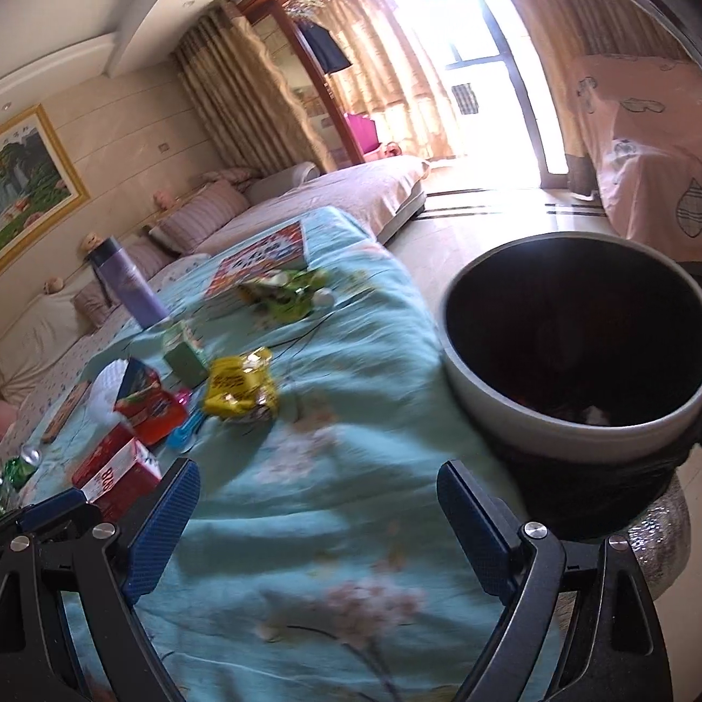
| the yellow snack packet seen at [241, 391] physical width | 49 mm. |
